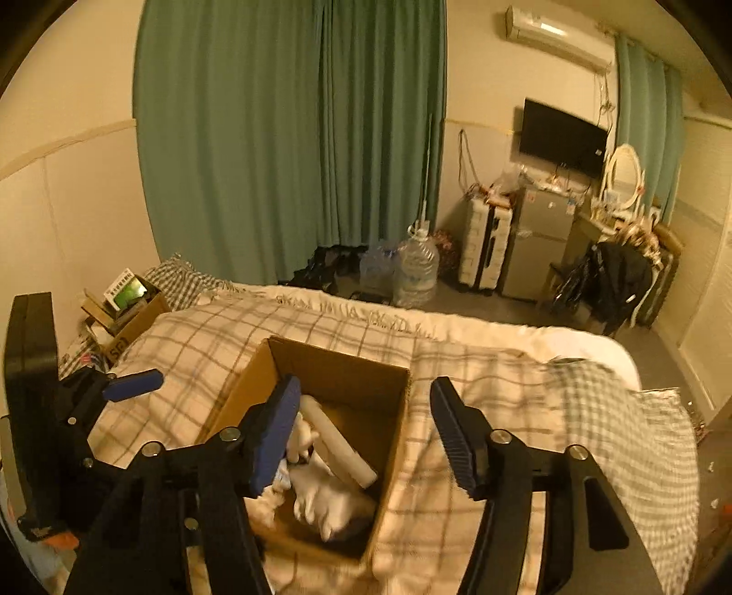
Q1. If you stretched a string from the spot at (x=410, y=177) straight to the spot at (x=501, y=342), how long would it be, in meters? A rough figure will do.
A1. 1.8m

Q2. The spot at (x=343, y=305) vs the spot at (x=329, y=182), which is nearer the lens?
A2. the spot at (x=343, y=305)

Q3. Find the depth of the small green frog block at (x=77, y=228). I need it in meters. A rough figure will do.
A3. No small green frog block in view, so I can't say.

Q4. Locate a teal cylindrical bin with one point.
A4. This image doesn't seem to have a teal cylindrical bin in it.

